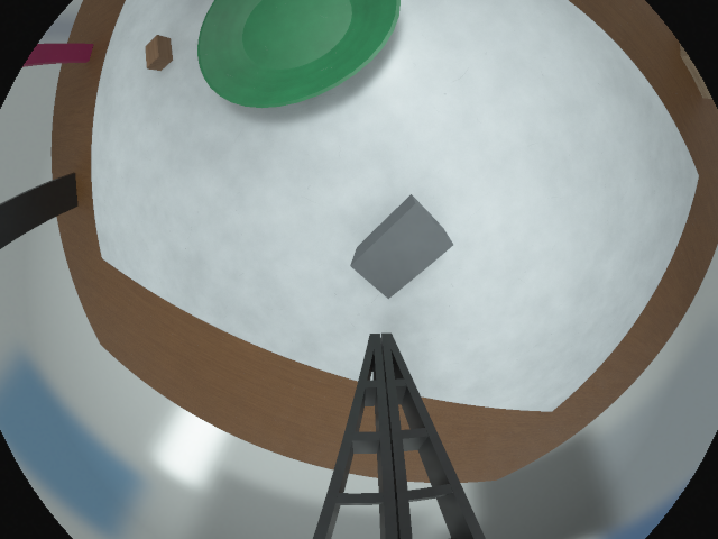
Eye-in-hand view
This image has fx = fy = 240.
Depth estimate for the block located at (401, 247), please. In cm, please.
18.1

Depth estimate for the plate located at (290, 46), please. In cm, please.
14.3

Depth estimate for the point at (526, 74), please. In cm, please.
13.0

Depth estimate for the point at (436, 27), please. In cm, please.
12.5

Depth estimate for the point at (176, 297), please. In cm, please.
30.1

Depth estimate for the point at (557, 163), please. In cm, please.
16.2

